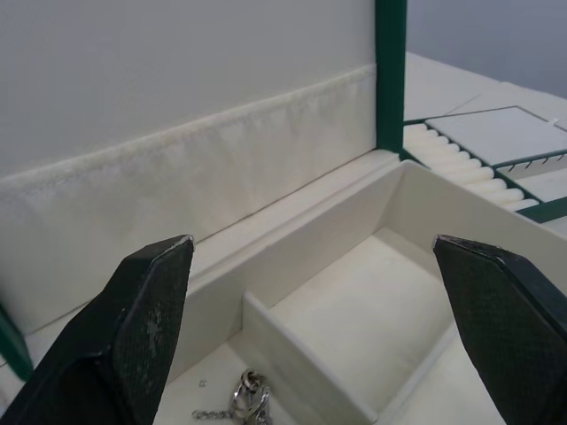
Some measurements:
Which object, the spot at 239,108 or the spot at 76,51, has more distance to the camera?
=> the spot at 239,108
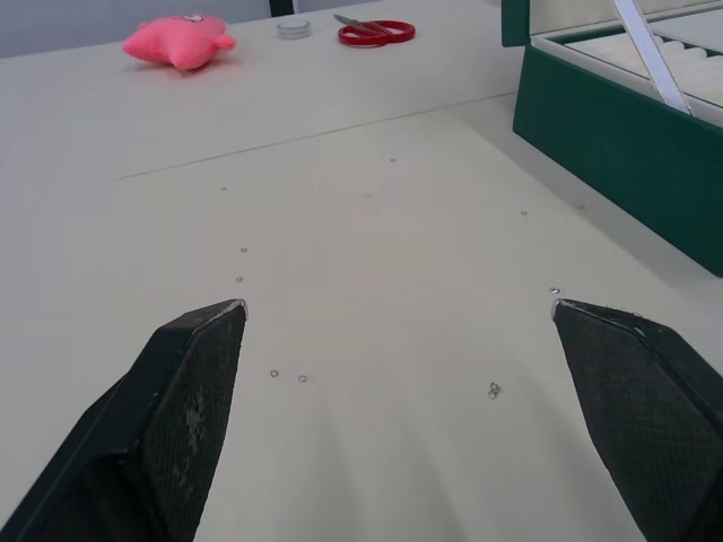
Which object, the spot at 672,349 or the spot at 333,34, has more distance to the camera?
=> the spot at 333,34
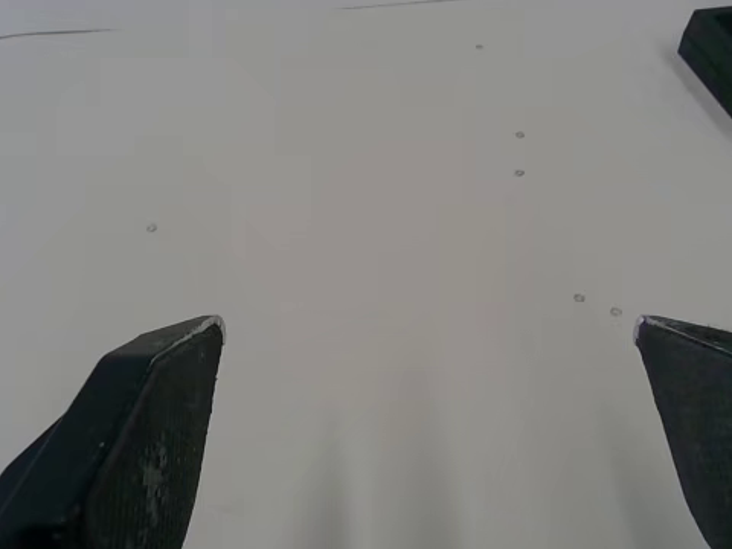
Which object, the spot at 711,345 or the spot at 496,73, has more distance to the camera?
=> the spot at 496,73
